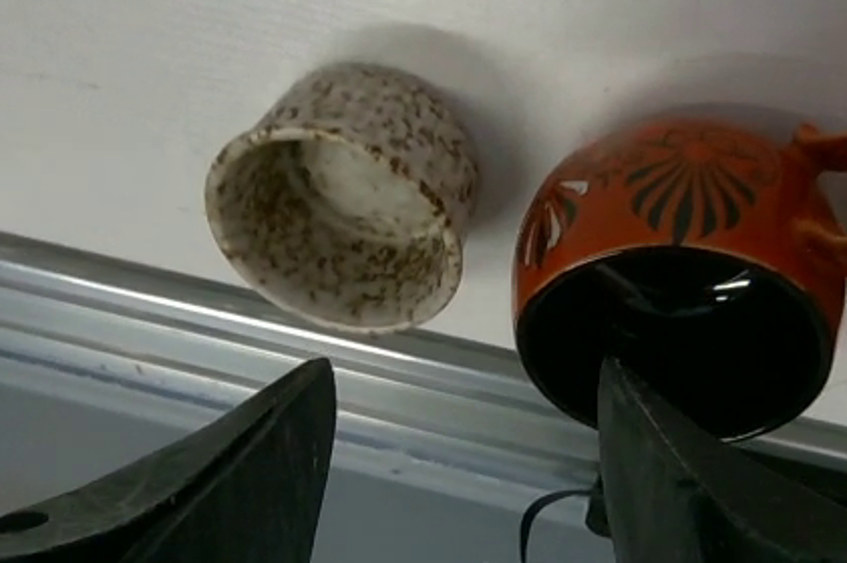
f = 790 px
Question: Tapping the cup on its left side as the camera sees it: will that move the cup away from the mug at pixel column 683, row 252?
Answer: no

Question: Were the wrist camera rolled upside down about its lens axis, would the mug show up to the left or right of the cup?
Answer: left

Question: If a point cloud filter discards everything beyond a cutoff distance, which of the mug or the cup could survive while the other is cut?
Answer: the mug

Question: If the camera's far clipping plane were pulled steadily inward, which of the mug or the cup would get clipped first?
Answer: the cup

